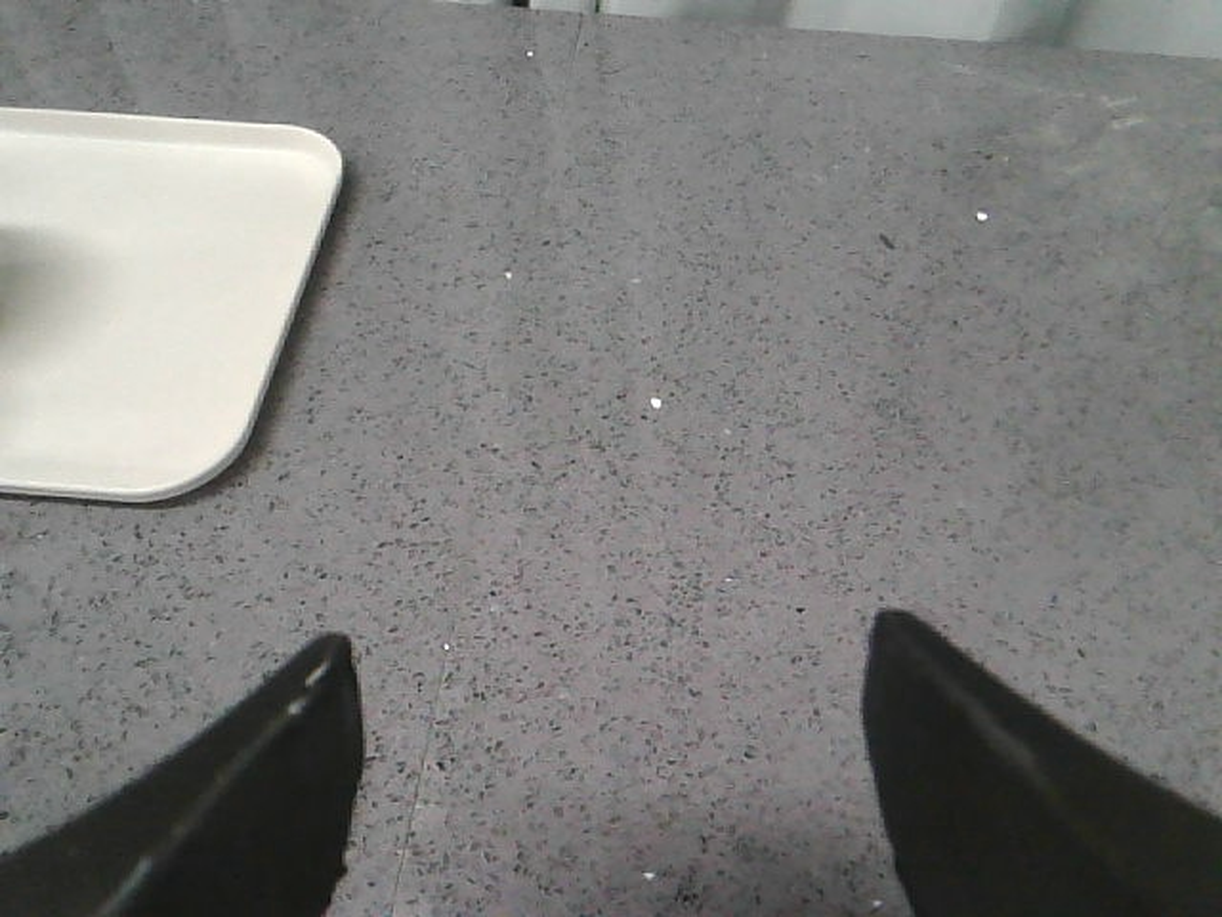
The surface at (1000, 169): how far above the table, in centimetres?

0.0 cm

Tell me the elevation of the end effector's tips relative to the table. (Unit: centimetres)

18.5 cm

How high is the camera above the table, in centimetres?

29.7 cm

